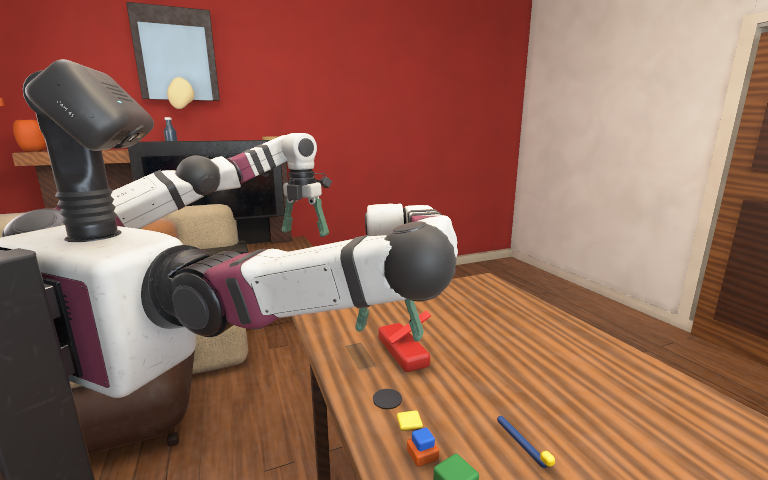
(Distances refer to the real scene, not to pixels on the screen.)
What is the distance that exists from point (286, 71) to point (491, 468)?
317.5 centimetres

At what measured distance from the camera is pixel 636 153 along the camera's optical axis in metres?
3.042

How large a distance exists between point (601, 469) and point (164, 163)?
284.7cm

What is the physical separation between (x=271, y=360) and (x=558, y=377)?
1.940 meters

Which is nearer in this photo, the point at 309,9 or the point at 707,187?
the point at 707,187

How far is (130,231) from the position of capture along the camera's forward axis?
602 millimetres

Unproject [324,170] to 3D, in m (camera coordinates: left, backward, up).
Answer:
(0.535, -3.467, 0.624)

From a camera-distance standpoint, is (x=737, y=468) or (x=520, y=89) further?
(x=520, y=89)

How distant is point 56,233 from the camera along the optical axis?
1.943 feet

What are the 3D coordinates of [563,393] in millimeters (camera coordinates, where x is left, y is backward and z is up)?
(-439, -944, -375)

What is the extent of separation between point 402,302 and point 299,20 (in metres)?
2.685

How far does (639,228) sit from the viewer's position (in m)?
3.084

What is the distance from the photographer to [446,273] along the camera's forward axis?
407mm

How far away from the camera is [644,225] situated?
3.044 m

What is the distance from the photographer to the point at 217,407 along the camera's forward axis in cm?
206.6

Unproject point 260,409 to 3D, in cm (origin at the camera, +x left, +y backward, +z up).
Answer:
(65.6, -204.9, -90.0)

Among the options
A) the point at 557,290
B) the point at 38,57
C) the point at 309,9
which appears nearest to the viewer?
the point at 38,57

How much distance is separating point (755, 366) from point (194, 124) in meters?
4.178

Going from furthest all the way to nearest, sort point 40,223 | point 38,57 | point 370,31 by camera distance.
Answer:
point 370,31, point 38,57, point 40,223

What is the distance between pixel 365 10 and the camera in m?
3.261

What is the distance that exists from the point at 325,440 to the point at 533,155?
3.532 metres

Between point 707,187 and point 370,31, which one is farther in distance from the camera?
point 370,31

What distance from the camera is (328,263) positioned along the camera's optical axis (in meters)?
0.427
